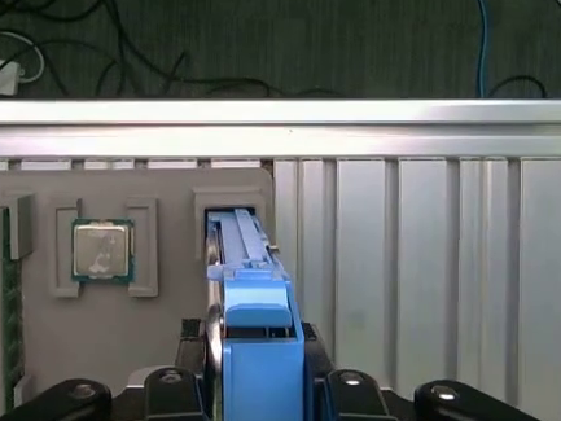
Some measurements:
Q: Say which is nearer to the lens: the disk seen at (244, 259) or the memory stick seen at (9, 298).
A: the disk
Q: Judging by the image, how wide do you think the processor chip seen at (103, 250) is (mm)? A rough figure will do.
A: 37 mm
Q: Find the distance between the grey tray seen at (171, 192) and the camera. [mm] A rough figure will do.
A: 318 mm
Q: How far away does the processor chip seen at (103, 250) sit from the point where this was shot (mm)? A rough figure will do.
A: 305 mm
